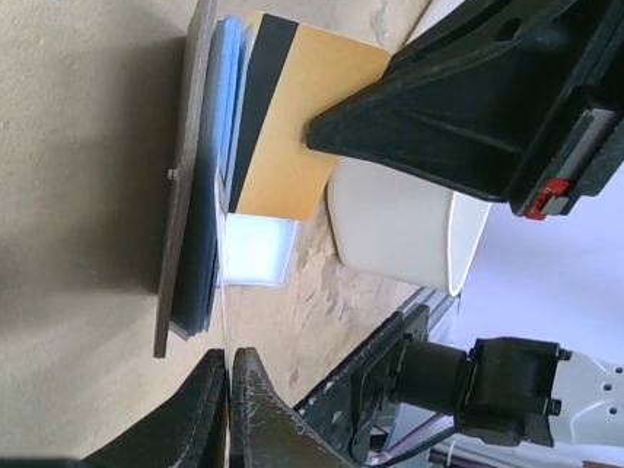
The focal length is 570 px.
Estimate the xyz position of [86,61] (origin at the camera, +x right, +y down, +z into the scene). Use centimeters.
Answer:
(-7.1, -5.4, 17.5)

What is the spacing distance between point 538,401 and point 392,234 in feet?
0.70

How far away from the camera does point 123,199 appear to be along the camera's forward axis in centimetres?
19.9

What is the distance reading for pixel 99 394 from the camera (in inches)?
8.03

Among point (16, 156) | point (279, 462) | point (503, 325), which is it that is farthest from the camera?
point (503, 325)

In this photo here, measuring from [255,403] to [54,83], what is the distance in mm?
120

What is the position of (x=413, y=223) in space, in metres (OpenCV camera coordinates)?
(0.058, -0.006, 0.339)

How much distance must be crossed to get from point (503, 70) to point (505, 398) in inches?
13.49

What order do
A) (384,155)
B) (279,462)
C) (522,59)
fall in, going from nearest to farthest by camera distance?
(279,462) < (522,59) < (384,155)

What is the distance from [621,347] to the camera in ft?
2.41

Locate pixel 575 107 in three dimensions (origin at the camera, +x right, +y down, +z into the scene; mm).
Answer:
(83, -40, 190)

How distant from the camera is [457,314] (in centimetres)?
81.4

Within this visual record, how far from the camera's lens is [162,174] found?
0.22 metres

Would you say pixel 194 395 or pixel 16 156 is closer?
pixel 194 395

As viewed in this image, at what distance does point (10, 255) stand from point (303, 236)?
0.20 meters

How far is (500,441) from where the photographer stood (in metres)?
0.47

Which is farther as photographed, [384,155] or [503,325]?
[503,325]

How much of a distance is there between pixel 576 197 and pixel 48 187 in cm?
17.9

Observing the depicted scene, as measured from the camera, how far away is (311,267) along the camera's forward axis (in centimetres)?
36.1

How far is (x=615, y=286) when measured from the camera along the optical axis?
2.375ft

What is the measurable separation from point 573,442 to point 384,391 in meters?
0.15

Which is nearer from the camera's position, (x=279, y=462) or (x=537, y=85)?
(x=279, y=462)

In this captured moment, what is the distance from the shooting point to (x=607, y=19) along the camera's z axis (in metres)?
0.17
